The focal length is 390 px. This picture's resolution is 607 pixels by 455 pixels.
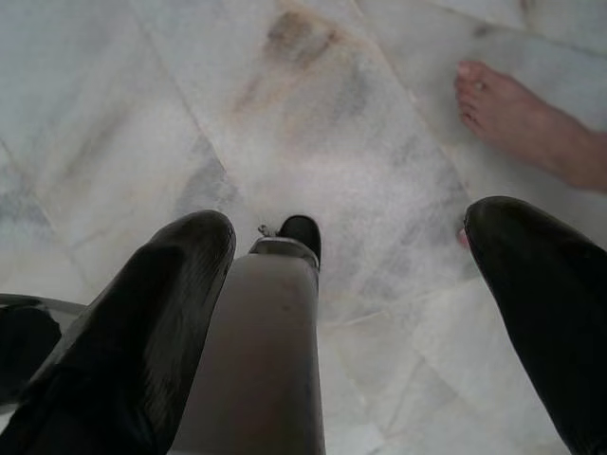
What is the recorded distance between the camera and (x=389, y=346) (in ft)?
2.067

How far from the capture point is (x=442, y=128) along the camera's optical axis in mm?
605

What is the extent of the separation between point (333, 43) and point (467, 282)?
43.4cm

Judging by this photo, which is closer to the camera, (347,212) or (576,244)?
(576,244)

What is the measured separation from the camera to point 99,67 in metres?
0.644

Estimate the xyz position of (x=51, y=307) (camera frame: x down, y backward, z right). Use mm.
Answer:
(77, -333, -223)

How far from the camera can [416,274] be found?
61.9 cm

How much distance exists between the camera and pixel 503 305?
8.9 cm

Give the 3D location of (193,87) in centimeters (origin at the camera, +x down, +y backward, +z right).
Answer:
(-21.7, -63.2, -18.8)

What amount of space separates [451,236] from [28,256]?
72.1cm

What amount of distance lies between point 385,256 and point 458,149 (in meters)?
0.203

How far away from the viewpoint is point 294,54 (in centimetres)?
61.6

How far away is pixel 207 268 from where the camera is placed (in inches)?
3.25

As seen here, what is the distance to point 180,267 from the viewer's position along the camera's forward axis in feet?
0.229

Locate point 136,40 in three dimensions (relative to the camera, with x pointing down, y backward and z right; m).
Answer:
(-0.297, -0.636, -0.284)

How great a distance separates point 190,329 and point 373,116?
58.4cm

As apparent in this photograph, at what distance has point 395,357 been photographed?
2.068 feet

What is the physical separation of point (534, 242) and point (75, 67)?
2.509 feet

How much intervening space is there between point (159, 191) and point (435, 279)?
47.6 centimetres

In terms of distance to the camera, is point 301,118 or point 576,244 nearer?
point 576,244

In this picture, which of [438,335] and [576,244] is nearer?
[576,244]
